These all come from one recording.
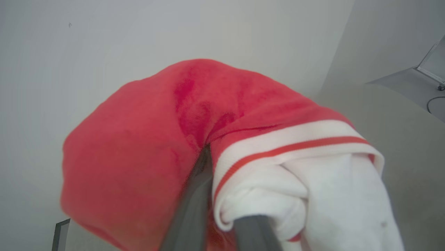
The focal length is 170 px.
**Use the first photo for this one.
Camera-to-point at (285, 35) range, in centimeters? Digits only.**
50.1

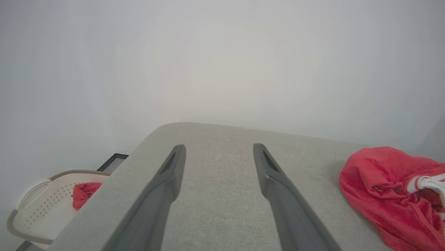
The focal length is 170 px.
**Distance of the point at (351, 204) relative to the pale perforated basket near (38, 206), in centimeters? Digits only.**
84.4

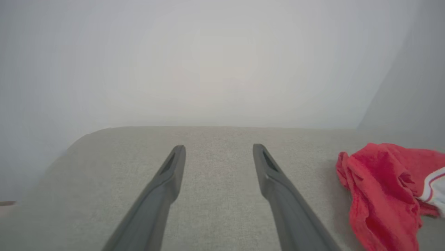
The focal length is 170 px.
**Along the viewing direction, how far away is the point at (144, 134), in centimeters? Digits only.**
42.0

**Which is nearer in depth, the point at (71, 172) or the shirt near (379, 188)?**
shirt near (379, 188)

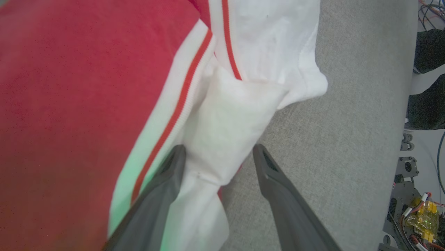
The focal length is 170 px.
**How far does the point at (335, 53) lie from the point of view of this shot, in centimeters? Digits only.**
15.8

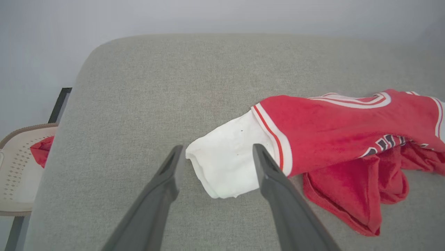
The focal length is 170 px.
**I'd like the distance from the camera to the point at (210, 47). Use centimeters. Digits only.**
34.2

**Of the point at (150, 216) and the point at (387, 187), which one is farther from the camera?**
point at (387, 187)

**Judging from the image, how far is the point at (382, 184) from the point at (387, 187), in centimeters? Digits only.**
0.6

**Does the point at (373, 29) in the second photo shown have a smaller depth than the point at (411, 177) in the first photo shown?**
no

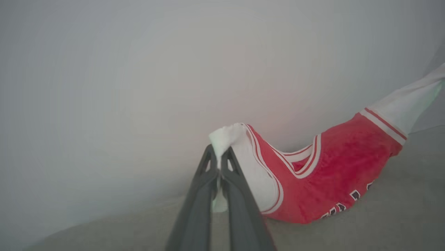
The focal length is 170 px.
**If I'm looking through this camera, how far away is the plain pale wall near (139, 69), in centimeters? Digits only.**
24.8

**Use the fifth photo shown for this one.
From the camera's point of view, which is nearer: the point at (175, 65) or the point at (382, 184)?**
point at (382, 184)

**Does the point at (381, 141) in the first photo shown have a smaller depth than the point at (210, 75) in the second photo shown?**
yes

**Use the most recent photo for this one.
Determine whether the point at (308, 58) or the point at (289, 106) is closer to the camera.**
point at (308, 58)

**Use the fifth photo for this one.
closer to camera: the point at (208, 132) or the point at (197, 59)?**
point at (208, 132)

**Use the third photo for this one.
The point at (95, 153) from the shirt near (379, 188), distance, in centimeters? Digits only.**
52.3

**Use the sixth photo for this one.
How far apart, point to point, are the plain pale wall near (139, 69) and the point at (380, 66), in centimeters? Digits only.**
47.7

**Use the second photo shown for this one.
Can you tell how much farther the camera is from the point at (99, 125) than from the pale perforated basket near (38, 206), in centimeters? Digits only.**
25.8

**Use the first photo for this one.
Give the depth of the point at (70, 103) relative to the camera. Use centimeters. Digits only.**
40.2

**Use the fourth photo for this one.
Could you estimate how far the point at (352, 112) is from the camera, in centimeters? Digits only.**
14.8

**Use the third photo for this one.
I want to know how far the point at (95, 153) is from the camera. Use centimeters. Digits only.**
35.9

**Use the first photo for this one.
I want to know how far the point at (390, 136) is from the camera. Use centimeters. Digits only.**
45.3

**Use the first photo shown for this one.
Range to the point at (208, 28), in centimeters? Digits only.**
40.8

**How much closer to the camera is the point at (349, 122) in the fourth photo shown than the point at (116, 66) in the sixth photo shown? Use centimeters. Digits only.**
9.4

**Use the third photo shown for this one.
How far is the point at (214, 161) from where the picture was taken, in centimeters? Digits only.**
33.4

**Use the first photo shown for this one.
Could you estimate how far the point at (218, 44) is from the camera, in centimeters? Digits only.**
44.6

